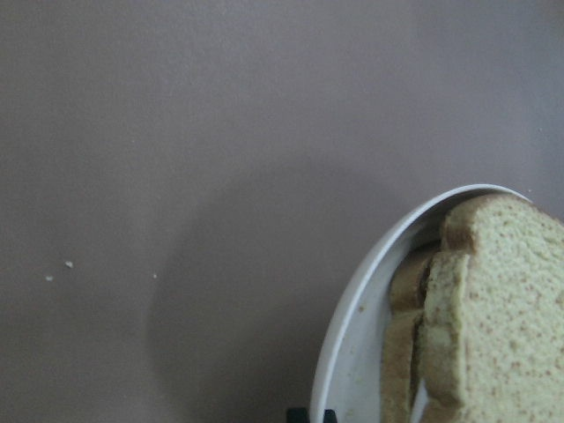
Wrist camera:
Comparing the spot at (285,74) and the spot at (28,219), the smaller distance from the camera belongs to the spot at (28,219).
Of the pair the spot at (126,198) and the spot at (10,274), the one farther out is the spot at (126,198).
From the lens, the spot at (495,406) is about 0.142 m away.
The distance between the camera and the spot at (72,135) comes out to 0.176 m.
The spot at (241,178) sits 0.214 m from the camera.
